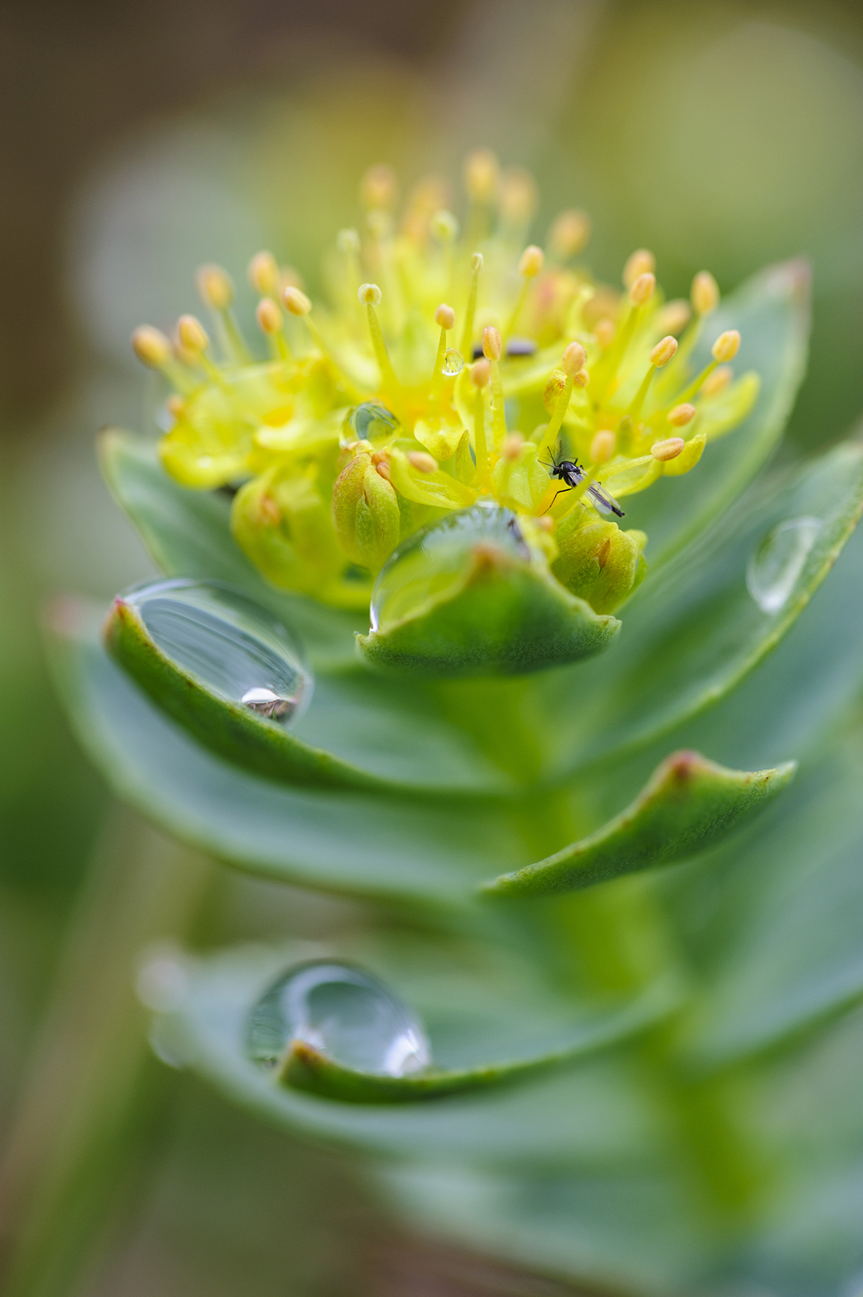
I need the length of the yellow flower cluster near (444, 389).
2.0 cm.
